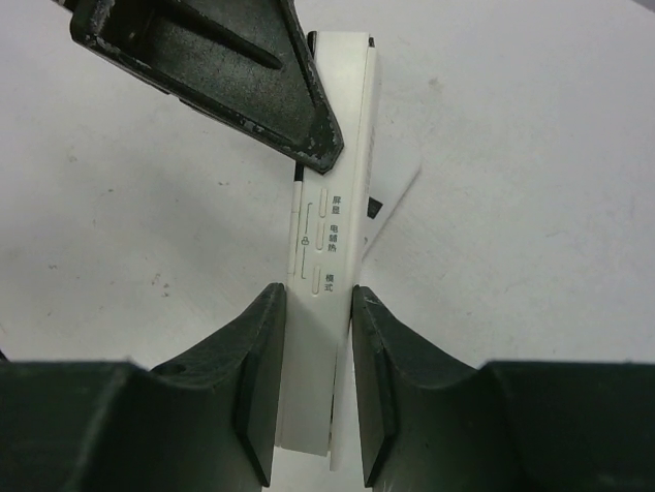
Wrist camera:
further back: the spot at column 331, row 163 or the spot at column 631, row 258 = the spot at column 631, row 258
distance from camera to the spot at column 383, row 283 = 33.4 cm
dist the spot at column 331, row 163 to the spot at column 383, row 283 = 21.2 cm
distance from camera to the spot at column 332, row 19 = 44.5 cm
straight-line distance the spot at column 605, row 409 to the spot at column 631, row 258 = 39.5 cm
the spot at column 242, row 165 camera range = 37.2 cm
lens-to-spot at column 343, row 341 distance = 14.3 cm
depth to the spot at column 605, row 409 = 3.2 cm
